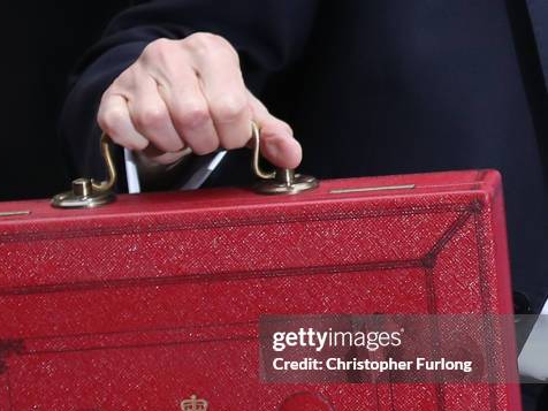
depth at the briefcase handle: 90.2 centimetres.
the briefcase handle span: 13.0 centimetres.
